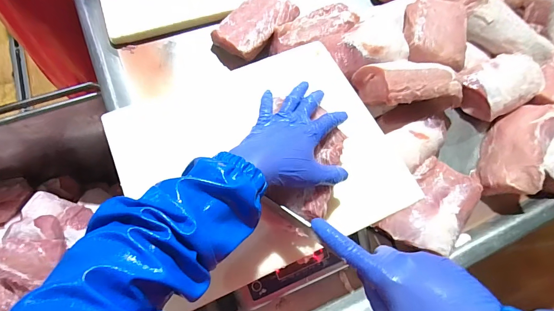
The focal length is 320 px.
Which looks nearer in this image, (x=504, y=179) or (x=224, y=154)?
(x=224, y=154)

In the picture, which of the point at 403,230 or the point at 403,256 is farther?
the point at 403,230

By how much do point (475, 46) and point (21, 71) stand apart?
1866 mm

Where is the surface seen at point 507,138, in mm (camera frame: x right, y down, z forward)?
(427, -32, 605)

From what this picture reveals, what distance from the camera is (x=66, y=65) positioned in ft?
3.124

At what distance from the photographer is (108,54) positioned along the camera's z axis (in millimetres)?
644

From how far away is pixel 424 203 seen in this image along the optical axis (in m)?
0.540

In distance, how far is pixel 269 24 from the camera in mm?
661

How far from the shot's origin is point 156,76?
25.13 inches

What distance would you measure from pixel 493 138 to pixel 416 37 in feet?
0.814

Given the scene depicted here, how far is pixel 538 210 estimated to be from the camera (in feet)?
1.887

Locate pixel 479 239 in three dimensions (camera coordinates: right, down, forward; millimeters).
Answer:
(342, 143, 549)

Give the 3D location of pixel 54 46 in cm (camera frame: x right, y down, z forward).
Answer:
(-64.7, -31.8, 88.9)

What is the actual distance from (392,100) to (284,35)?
9.94 inches

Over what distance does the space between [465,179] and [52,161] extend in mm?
1106

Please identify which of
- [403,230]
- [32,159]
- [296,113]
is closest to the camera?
[296,113]

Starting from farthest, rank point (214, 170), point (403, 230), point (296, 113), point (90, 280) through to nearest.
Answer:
point (403, 230)
point (296, 113)
point (214, 170)
point (90, 280)

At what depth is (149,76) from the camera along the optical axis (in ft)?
2.084

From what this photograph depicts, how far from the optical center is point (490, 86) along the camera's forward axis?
2.059 feet

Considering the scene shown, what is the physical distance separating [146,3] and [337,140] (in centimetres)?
57.1

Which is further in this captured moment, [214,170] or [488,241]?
[488,241]

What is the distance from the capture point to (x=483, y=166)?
2.010 feet

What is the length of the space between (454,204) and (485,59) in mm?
326
